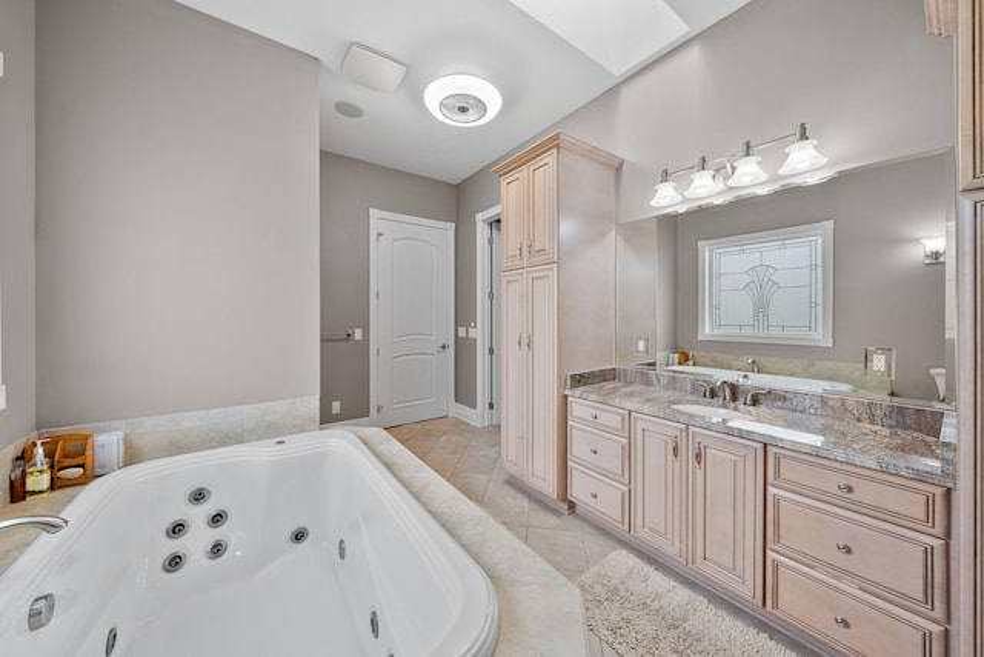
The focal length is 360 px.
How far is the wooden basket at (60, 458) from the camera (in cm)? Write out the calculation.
Edge pixels: (24, 460), (94, 460)
Actual size: about 28.4 cm
Size in the image = 94 - 24 = 70 px
Distance from the camera = focal length * actual size / size in the image = 360 * 28.4 / 70 = 146.1 cm
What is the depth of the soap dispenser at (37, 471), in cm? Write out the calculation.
Edge pixels: (37, 439), (37, 495)
Actual size: about 20.6 cm
Size in the image = 495 - 439 = 56 px
Distance from the camera = focal length * actual size / size in the image = 360 * 20.6 / 56 = 132.4 cm
